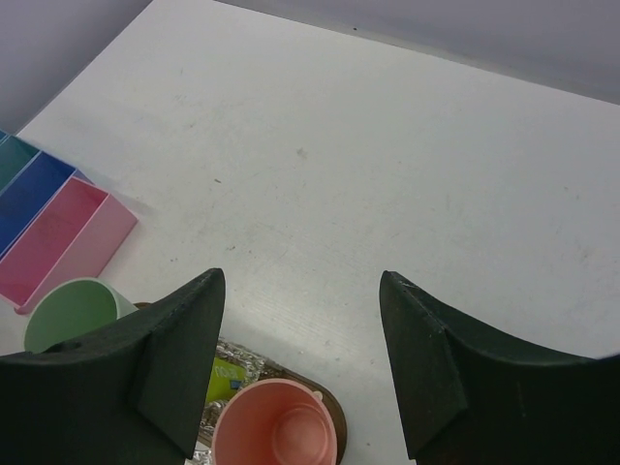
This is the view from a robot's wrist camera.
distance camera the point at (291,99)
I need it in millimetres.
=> Its depth is about 613 mm.
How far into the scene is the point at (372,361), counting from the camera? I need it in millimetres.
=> Around 422 mm.
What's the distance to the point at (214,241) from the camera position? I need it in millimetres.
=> Somewhere near 514 mm.
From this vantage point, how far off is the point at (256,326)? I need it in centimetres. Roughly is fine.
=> Depth: 46 cm.
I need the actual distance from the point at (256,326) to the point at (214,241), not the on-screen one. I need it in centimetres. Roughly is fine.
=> They're about 13 cm apart.
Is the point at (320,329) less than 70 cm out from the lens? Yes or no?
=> Yes.
